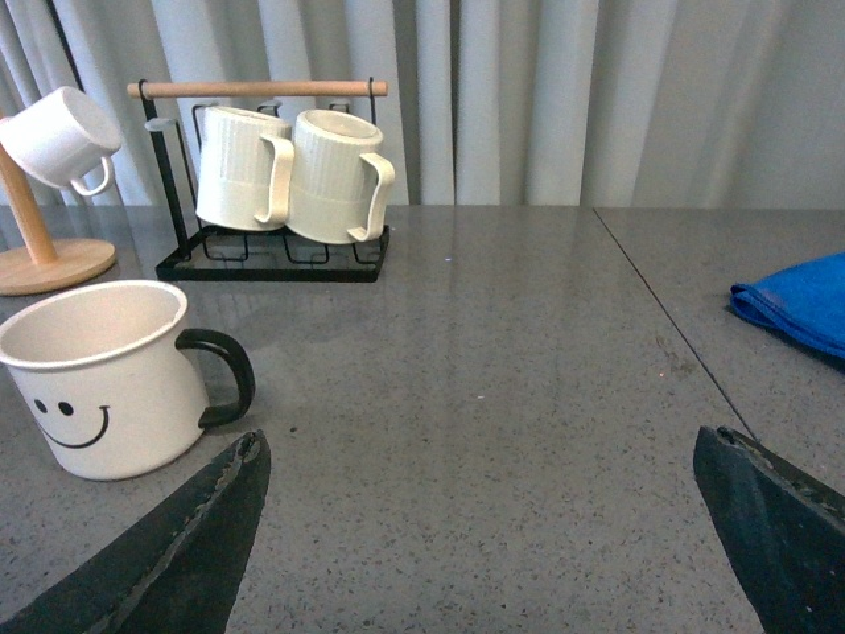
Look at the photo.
> From the tips of the fingers, how far forward along the approach axis is the small white cup seen at (247, 151) in millimetres?
The small white cup seen at (247, 151): 357 mm.
> tcp to the blue cloth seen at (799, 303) along the approach axis, how far
I need it in millimetres.
Around 289 mm to go.
> In this picture, the small white cup seen at (247, 151) is left of the gripper or right?
That's left.
> Need to know: does aligning with the blue cloth require a leftward move of the jaws?
nope
